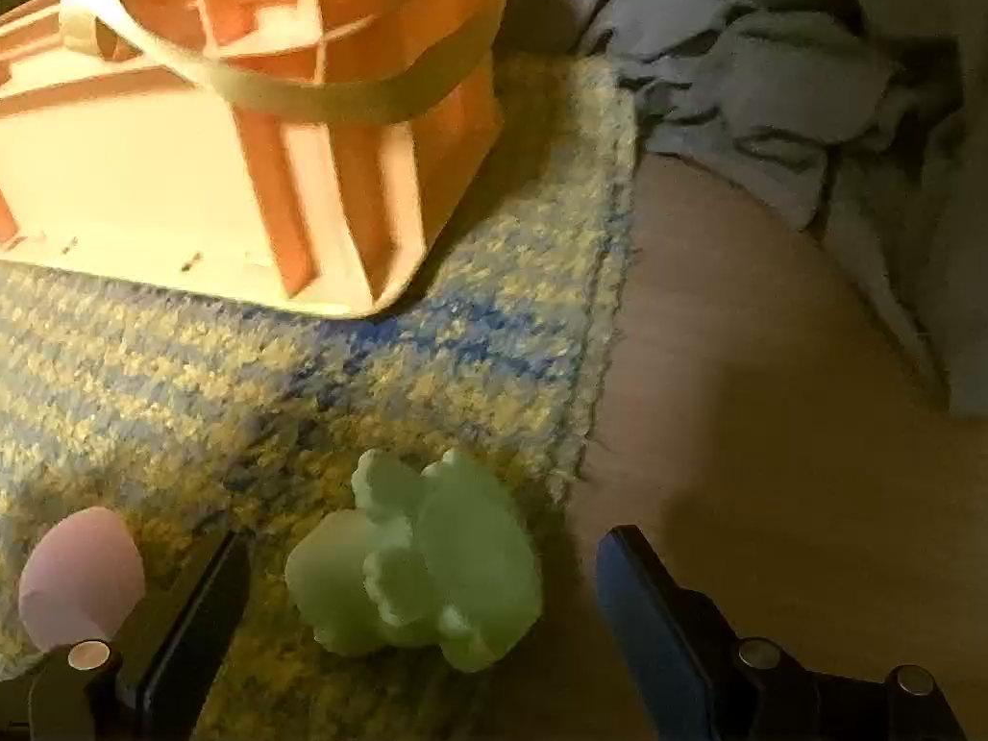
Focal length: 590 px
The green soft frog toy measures 2 inches across.
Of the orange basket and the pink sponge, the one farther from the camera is the orange basket.
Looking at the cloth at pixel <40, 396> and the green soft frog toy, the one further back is the cloth.
